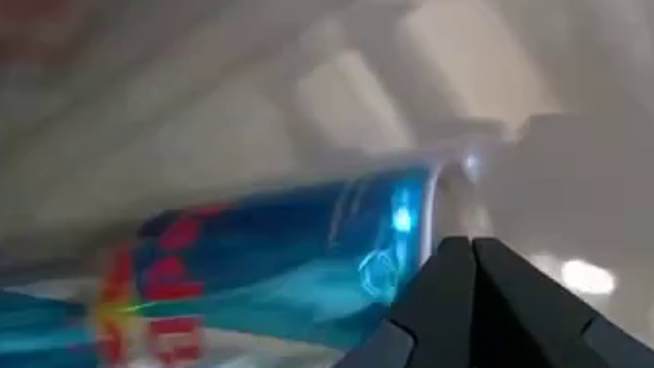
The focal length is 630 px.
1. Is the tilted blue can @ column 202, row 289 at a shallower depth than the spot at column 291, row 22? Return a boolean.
true
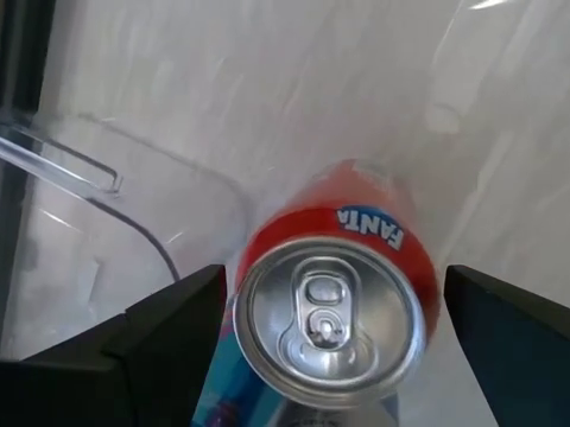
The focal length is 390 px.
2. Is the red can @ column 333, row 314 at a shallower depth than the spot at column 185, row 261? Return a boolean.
true
